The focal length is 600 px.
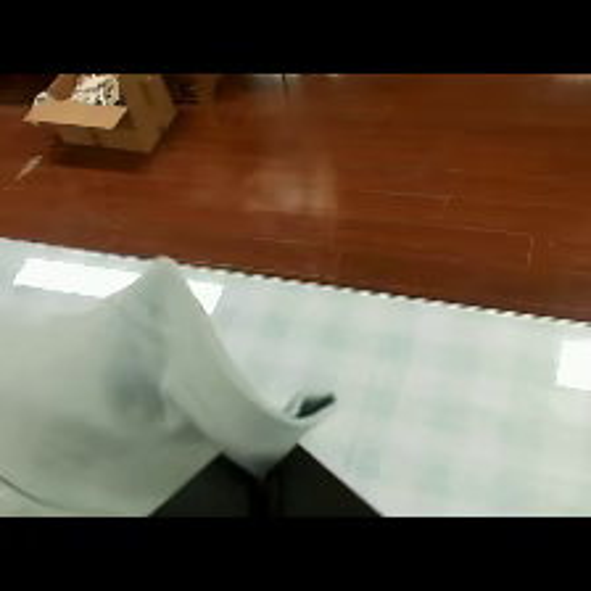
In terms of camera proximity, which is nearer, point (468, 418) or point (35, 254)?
point (468, 418)

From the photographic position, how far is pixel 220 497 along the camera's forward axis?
14.0 cm

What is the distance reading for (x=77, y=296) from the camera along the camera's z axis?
0.89 m

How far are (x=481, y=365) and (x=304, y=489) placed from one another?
61.2 cm

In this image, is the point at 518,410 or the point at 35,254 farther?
the point at 35,254

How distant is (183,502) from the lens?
13.7 cm

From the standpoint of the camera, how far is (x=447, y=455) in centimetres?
65.0

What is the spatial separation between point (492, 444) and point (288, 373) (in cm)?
24.2

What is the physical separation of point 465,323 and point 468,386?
90mm

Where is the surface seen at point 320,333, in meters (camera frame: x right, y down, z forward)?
(0.082, 0.006, 0.770)

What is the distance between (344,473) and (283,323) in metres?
0.22

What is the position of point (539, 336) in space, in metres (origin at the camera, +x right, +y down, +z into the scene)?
(0.334, 0.009, 0.715)

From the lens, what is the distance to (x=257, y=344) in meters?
0.78

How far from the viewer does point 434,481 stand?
636 mm

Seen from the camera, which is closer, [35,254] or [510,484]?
[510,484]

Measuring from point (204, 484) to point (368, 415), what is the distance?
0.57m

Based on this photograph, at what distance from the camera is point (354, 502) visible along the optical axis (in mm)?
139

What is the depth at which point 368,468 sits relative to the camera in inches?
25.84

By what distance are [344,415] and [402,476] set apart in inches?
3.74

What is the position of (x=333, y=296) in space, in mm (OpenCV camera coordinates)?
(103, -43, 802)

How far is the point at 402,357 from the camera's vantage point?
72.9 cm
